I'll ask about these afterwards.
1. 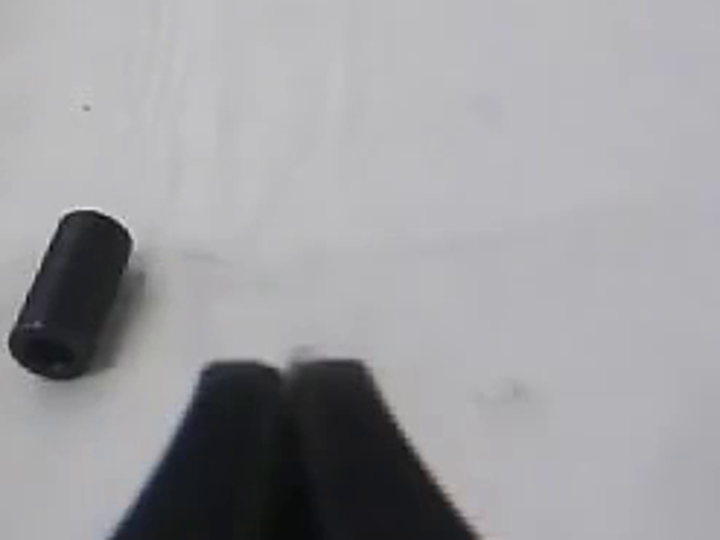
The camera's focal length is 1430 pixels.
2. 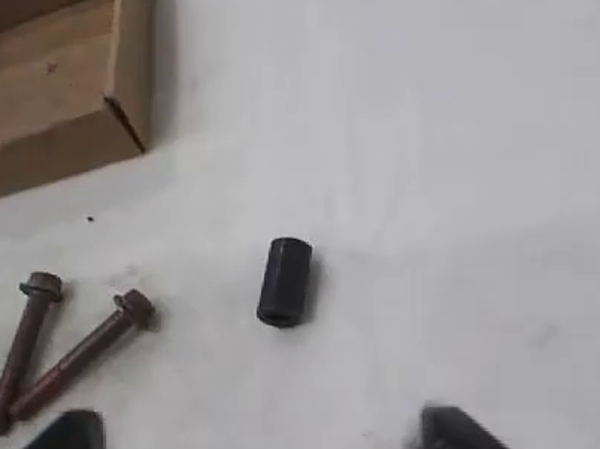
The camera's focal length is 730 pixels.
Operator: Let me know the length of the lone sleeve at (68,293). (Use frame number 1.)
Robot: 1.5 inches.
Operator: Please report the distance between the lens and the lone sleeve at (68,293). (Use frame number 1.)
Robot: 12.1 inches.
